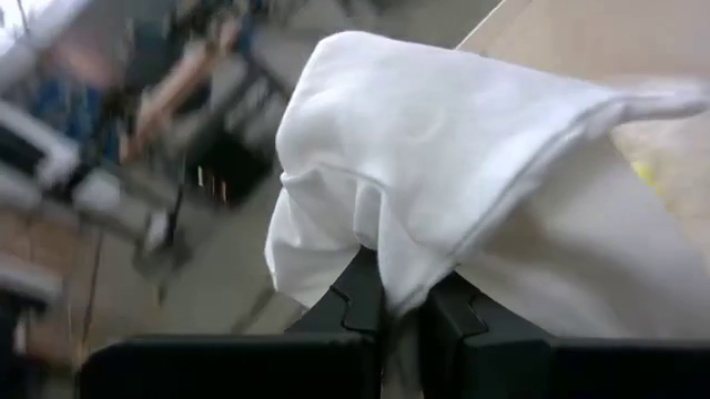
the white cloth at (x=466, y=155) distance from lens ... 9.0 centimetres
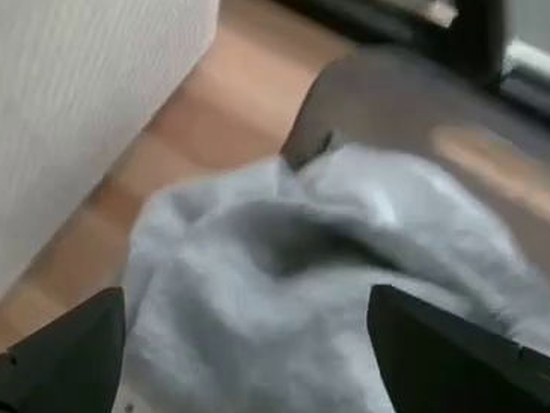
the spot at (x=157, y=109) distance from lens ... 23.4 centimetres
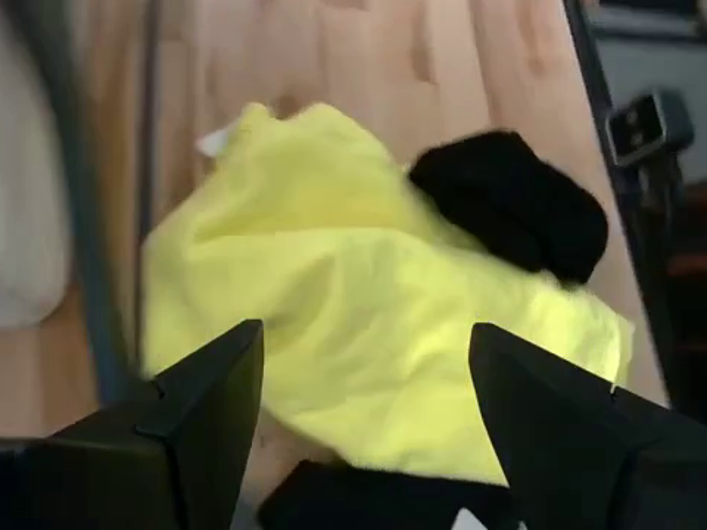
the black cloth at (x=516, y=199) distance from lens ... 28.3 centimetres
